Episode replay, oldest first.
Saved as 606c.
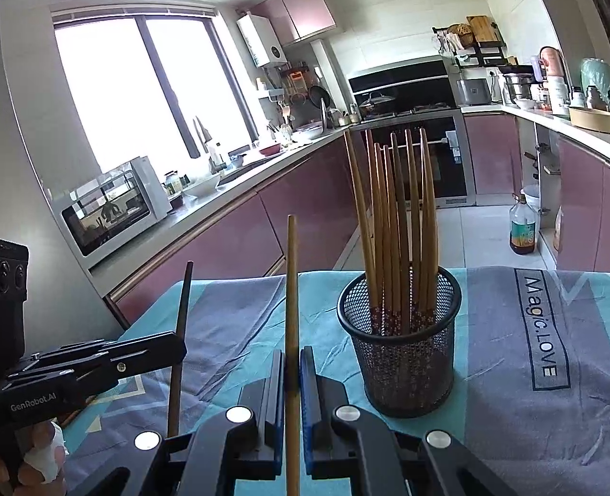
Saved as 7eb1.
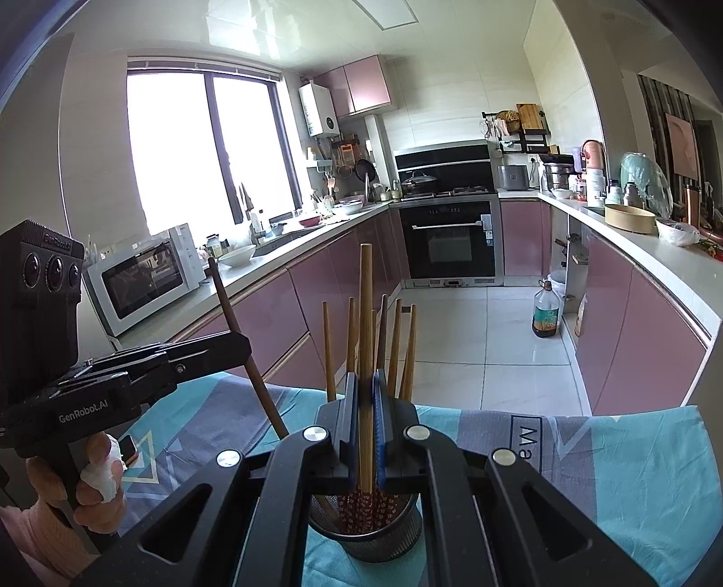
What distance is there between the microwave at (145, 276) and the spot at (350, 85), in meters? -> 2.511 m
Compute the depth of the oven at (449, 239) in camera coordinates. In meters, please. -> 2.166 m
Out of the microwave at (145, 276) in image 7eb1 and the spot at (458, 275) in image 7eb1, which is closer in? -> the microwave at (145, 276) in image 7eb1
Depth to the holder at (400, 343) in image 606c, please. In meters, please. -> 0.160 m
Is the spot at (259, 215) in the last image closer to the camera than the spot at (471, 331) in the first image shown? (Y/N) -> N
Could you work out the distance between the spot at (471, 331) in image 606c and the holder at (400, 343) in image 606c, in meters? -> 0.146 m
